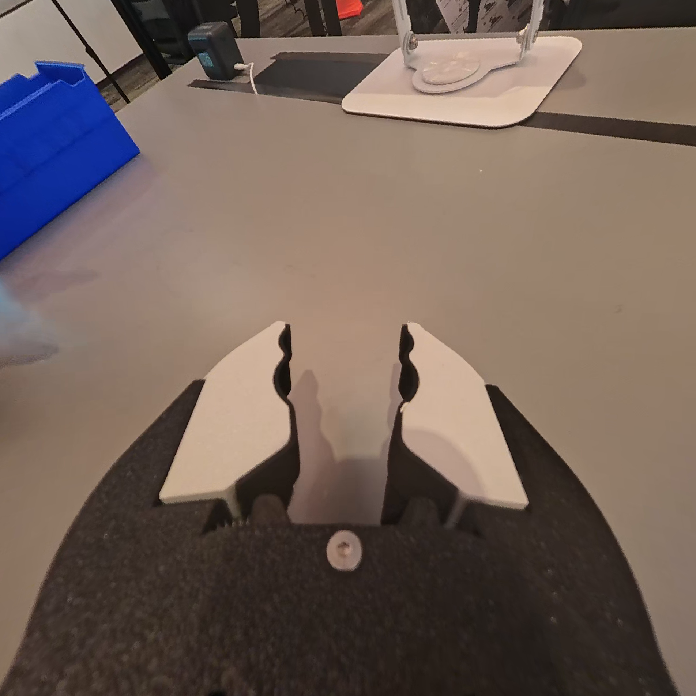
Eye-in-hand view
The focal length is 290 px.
Relative to the camera, the grey counter located at x=376, y=224 sits at a depth of 26 centimeters.
The distance between the lens and the surface at x=110, y=104 is 324 centimeters.
From the blue bin located at x=53, y=155 to the grey counter located at x=376, y=224 it is 45 centimeters.
The depth of the blue bin located at x=53, y=155 is 38 centimeters.
